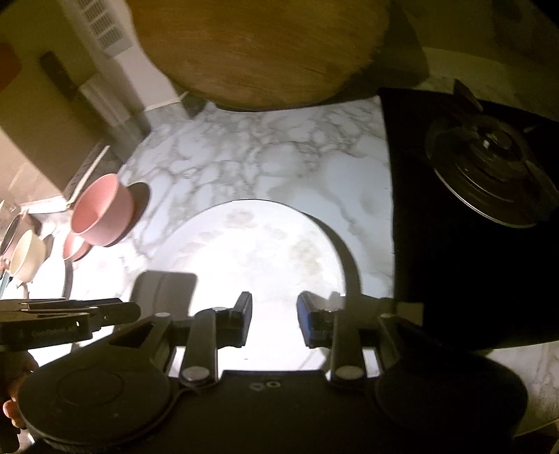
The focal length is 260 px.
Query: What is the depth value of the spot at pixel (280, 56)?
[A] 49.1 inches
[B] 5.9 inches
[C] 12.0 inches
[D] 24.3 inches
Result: C
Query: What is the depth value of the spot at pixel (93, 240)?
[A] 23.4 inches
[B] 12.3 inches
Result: B
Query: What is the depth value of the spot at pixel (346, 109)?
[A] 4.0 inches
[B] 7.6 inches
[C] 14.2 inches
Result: C
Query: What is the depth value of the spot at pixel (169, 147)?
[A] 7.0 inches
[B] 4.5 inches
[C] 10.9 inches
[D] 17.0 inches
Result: D
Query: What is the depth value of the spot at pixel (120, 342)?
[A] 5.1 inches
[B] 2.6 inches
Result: B
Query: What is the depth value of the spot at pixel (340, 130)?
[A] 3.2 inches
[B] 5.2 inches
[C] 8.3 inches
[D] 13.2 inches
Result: D
